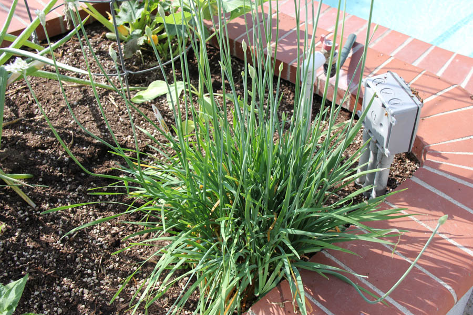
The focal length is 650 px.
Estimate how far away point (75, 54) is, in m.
1.643
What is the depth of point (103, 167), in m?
1.383
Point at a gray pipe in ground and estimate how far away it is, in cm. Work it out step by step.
Location: (371, 166)
Opposite edges: (367, 196), (374, 140)
Size in pixels = √((374 − 367)² + (196 − 140)²) = 56 px
Real size ≈ 11.1 cm
Distance from the camera = focal length × real size ÷ size in pixels = 650 × 11.1 ÷ 56 = 128.8 cm
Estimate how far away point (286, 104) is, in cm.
152.5
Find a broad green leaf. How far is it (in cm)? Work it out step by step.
Location: (151, 92)
Opposite edges: (132, 101), (166, 84)
Size in pixels = √((166 − 132)² + (101 − 84)²) = 38 px
Real size ≈ 8.0 cm
Distance from the camera = focal length × real size ÷ size in pixels = 650 × 8.0 ÷ 38 = 136.8 cm
